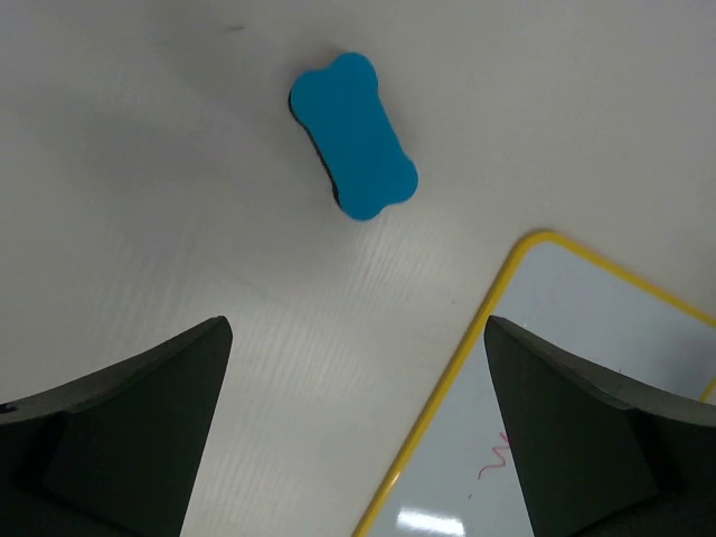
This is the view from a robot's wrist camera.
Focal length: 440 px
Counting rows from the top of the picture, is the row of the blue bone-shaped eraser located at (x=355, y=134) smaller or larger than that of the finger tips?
The row number is smaller for the blue bone-shaped eraser located at (x=355, y=134).
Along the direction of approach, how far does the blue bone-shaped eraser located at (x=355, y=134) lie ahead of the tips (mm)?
That'd be 95 mm.
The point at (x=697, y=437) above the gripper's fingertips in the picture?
No.
